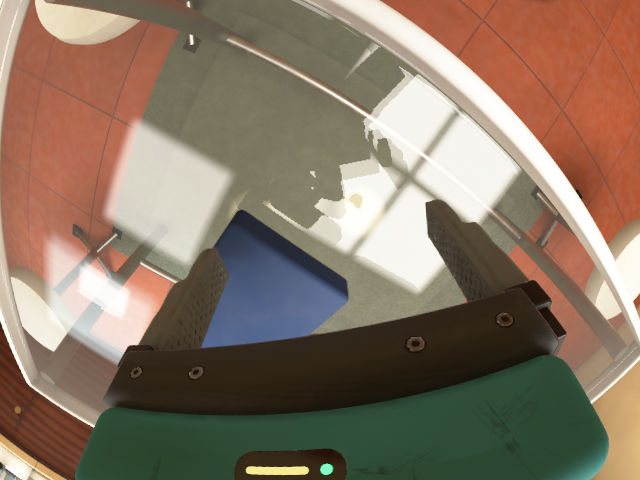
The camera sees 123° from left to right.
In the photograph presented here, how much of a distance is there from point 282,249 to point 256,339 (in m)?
0.078

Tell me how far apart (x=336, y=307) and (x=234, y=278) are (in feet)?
0.224

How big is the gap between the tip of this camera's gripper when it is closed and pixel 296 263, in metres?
0.031

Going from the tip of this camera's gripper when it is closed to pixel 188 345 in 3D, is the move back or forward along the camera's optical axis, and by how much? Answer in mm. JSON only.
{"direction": "back", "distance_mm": 46}

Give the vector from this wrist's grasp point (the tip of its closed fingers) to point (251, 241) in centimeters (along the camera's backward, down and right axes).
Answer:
(-1.4, 0.0, -4.0)

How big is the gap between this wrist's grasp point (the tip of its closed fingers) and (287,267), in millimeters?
34

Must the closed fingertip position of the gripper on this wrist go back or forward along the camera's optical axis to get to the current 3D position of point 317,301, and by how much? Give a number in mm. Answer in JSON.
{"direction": "forward", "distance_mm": 35}

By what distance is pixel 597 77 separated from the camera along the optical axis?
0.675m

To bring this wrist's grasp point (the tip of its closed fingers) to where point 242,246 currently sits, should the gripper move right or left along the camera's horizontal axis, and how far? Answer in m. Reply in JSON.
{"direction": "left", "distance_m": 0.045}

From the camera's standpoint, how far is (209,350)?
6.8cm

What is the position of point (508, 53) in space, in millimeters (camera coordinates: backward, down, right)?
(-697, -607, 613)

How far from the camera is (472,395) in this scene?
0.042 metres

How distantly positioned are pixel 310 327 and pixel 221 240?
0.280ft

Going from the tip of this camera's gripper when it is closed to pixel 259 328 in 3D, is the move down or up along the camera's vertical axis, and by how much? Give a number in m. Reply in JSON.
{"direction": "down", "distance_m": 0.062}

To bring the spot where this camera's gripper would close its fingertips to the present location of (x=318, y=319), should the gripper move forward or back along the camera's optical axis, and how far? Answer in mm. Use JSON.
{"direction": "forward", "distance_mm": 43}

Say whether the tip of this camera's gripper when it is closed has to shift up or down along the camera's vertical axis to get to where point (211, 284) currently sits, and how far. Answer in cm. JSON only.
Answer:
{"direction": "down", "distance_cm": 2.1}

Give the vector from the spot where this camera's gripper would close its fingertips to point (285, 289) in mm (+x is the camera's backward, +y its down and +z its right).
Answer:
(-31, 30, -22)

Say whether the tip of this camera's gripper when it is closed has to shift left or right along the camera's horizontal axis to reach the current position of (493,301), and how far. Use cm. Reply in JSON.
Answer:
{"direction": "right", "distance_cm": 3.9}

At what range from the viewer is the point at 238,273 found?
17.8 cm

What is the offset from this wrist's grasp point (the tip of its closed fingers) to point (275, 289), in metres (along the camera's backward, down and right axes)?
(-0.031, 0.030, -0.028)
